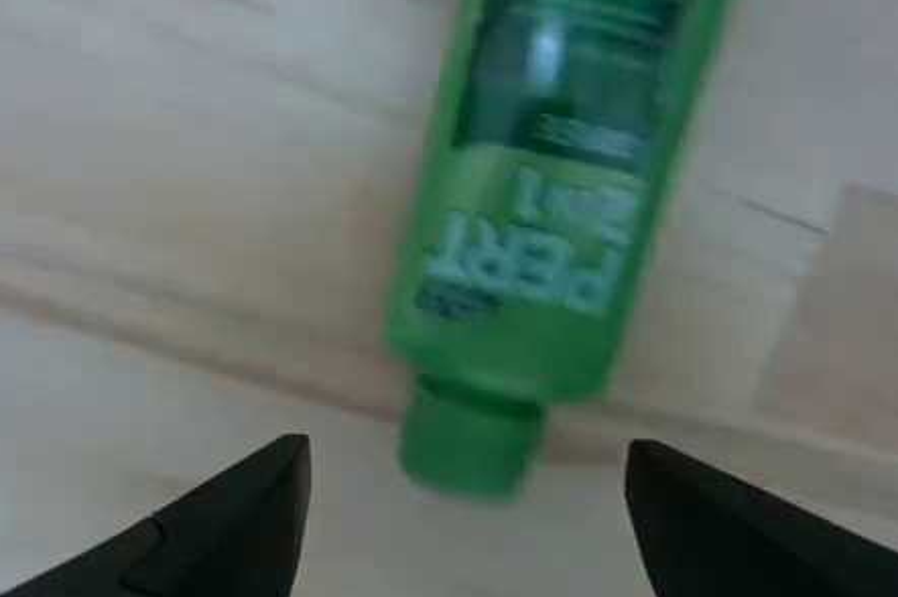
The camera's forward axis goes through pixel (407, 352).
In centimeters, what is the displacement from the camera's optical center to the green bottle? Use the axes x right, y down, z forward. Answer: (2.2, -3.9, 8.5)
